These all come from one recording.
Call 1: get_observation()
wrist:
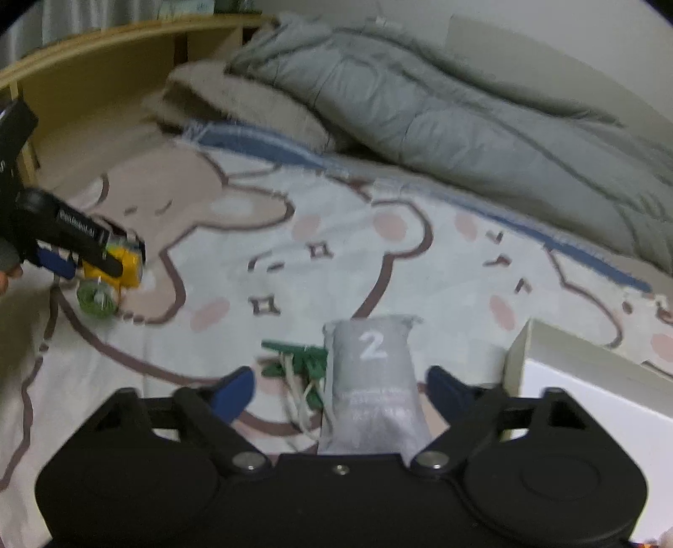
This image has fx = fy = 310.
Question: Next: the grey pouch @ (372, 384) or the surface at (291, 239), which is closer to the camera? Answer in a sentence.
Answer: The grey pouch @ (372, 384) and the surface at (291, 239) differ in depth, and the closer of them is the grey pouch @ (372, 384).

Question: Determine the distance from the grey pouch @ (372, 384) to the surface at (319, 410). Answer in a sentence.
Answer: Between the grey pouch @ (372, 384) and the surface at (319, 410), the distance is 4.5 centimetres.

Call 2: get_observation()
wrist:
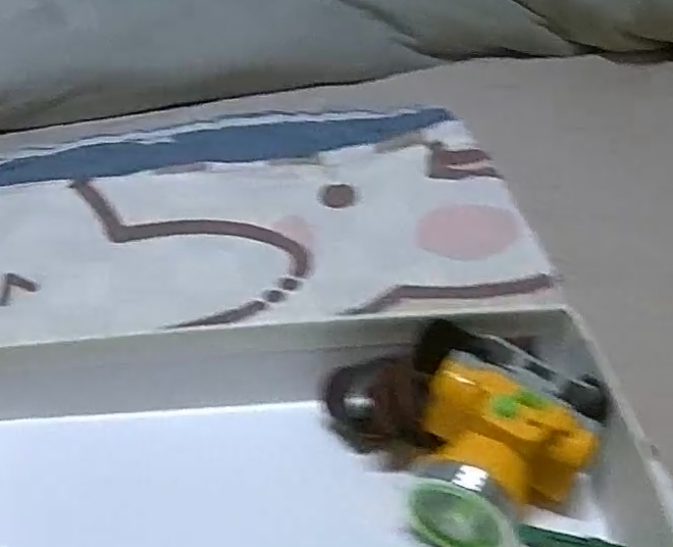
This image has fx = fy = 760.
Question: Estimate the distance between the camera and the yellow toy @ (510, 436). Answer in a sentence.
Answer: Relative to the camera, the yellow toy @ (510, 436) sits at a depth of 29.6 centimetres.

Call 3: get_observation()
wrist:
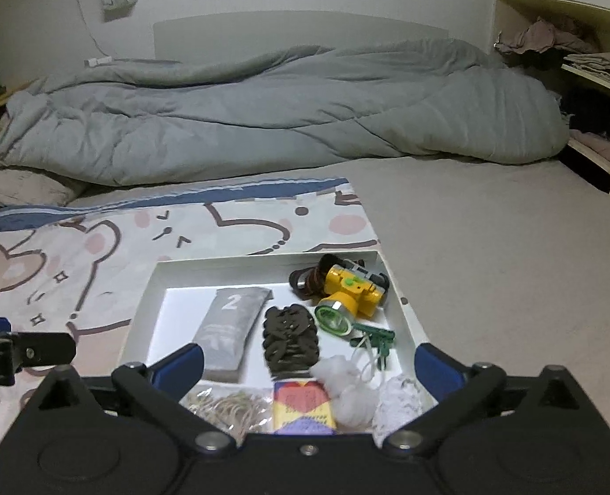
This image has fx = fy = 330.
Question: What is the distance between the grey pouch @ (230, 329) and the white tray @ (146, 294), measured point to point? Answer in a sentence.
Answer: The 3D distance between the grey pouch @ (230, 329) and the white tray @ (146, 294) comes to 12.9 centimetres.

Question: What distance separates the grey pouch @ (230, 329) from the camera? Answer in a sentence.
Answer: The depth of the grey pouch @ (230, 329) is 37.2 centimetres.

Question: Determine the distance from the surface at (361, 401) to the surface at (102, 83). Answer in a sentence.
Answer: Taking depth into account, the surface at (361, 401) and the surface at (102, 83) are 107.0 centimetres apart.

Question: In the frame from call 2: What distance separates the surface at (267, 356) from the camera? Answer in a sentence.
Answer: The camera's distance to the surface at (267, 356) comes out to 36.2 centimetres.

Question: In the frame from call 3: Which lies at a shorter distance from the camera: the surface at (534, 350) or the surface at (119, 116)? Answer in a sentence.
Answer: Measured from the camera, the closer of the surface at (534, 350) and the surface at (119, 116) is the surface at (534, 350).

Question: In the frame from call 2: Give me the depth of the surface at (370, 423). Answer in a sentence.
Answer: The surface at (370, 423) is at a depth of 33.8 centimetres.

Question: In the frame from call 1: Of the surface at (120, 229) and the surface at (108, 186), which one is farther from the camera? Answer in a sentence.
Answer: Of the surface at (108, 186) and the surface at (120, 229), the more distant from the viewpoint is the surface at (108, 186).

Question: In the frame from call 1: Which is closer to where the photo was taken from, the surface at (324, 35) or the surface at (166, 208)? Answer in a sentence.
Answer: Weighing the surface at (324, 35) against the surface at (166, 208) for camera distance, the nearer is the surface at (166, 208).

